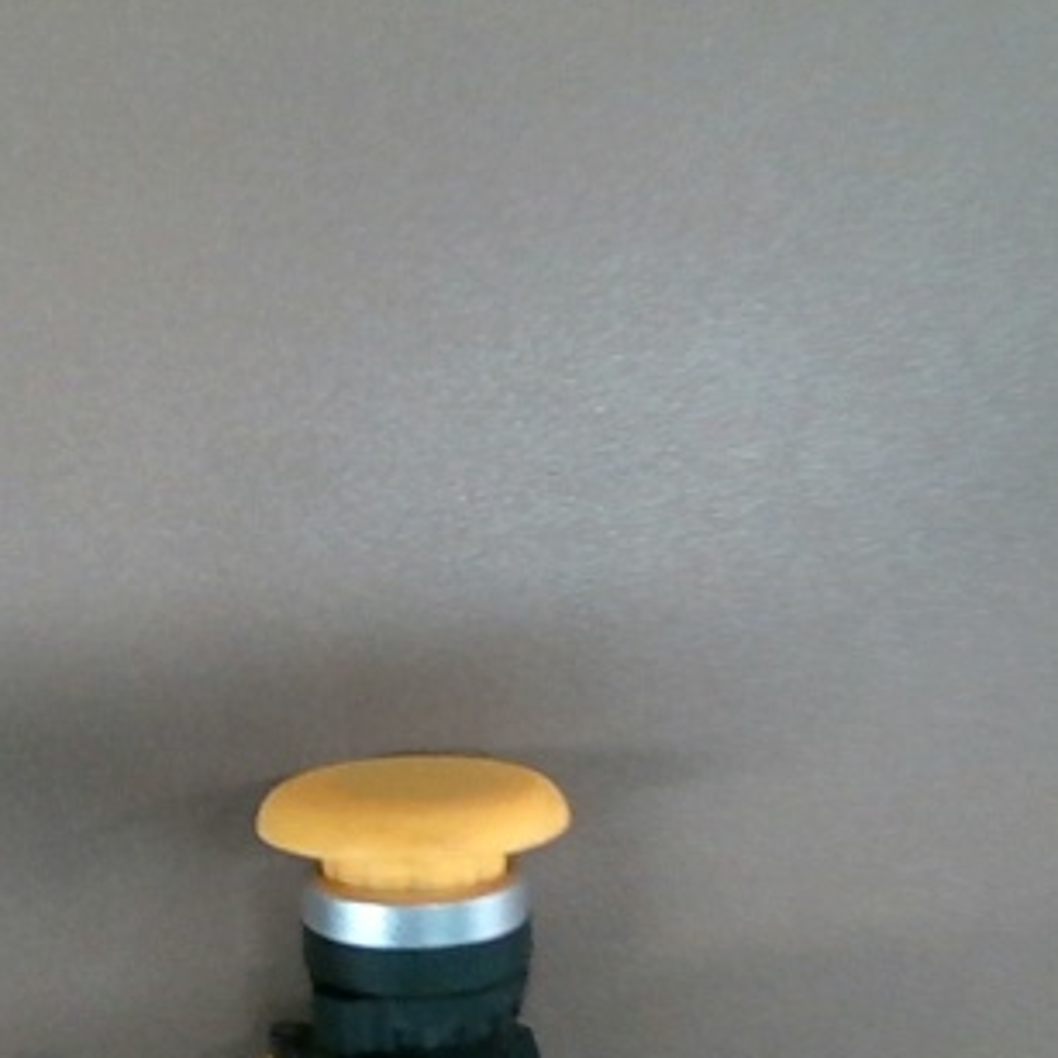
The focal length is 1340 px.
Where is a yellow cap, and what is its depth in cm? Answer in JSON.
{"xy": [404, 825], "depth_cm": 16.2}
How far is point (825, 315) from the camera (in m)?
0.181
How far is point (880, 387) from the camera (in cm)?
18.2
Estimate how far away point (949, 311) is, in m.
0.181
